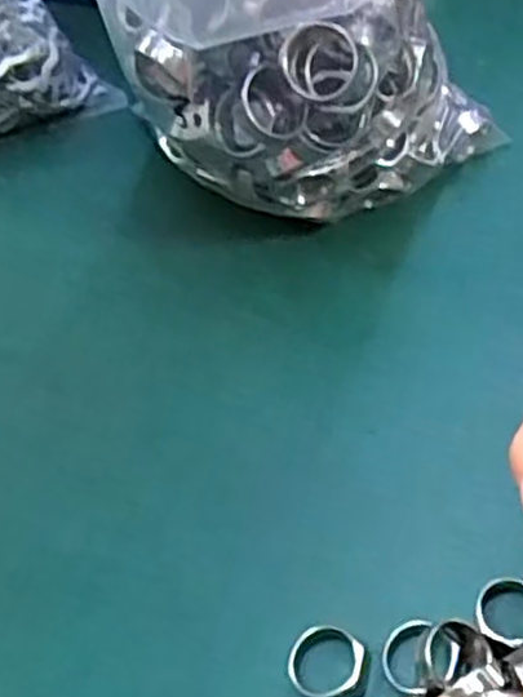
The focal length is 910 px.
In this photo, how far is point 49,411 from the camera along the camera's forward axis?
0.397m

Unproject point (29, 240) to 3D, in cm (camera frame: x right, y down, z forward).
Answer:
(-10.7, -5.0, 45.6)

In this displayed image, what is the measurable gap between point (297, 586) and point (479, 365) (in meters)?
0.119

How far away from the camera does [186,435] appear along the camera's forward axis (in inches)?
14.90

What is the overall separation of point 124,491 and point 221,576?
54 millimetres

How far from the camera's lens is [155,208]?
45.4 centimetres

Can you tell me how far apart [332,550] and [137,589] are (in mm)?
74

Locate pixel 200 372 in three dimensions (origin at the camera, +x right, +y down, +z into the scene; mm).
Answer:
(-24, 11, 394)

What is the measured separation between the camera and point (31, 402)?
0.402 meters

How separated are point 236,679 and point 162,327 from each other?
15.8 cm

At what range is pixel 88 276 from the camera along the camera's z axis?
438 mm

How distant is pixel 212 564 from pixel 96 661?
53 millimetres

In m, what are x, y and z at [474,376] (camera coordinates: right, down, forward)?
(0.089, 0.012, 0.373)

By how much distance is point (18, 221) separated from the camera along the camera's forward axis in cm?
46.3

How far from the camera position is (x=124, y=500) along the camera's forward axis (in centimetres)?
36.7

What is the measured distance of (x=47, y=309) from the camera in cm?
43.1

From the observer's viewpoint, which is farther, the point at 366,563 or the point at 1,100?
the point at 1,100

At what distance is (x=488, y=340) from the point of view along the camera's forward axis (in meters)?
0.380

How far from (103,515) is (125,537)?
0.013m

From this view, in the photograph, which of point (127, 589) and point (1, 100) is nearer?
point (127, 589)
